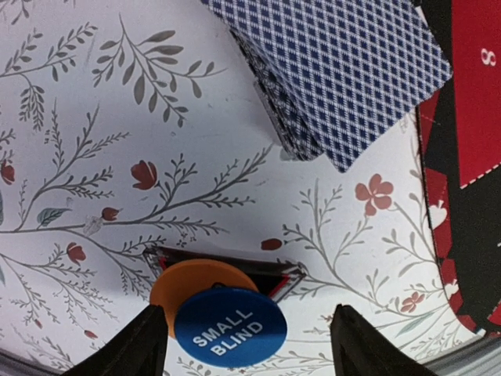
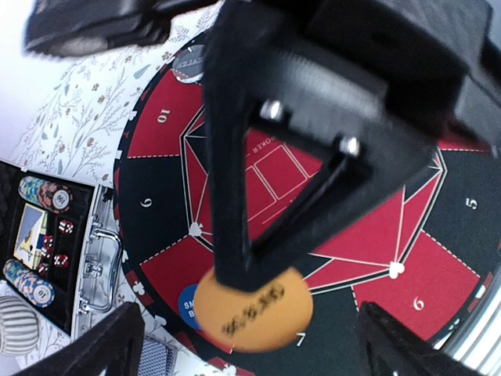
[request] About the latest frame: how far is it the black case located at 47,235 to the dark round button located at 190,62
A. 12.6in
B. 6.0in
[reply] A
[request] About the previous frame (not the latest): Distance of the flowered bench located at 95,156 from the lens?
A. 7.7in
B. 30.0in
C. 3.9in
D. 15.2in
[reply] C
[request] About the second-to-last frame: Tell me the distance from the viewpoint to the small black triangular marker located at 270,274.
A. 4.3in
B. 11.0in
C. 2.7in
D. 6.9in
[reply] A
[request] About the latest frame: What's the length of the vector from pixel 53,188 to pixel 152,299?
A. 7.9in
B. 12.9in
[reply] A
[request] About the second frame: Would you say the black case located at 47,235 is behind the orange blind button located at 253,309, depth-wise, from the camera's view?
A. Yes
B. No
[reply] A
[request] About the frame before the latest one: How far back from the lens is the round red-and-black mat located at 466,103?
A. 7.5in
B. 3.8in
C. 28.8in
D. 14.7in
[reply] B
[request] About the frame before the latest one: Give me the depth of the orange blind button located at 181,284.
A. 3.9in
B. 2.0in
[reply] A
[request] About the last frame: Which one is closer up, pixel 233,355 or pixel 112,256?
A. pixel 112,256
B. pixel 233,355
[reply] B
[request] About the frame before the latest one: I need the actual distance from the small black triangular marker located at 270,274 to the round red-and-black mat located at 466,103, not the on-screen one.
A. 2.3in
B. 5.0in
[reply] B
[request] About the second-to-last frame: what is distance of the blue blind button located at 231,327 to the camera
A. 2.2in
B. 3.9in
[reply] B
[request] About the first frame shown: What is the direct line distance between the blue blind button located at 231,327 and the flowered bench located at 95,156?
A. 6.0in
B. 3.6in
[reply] B
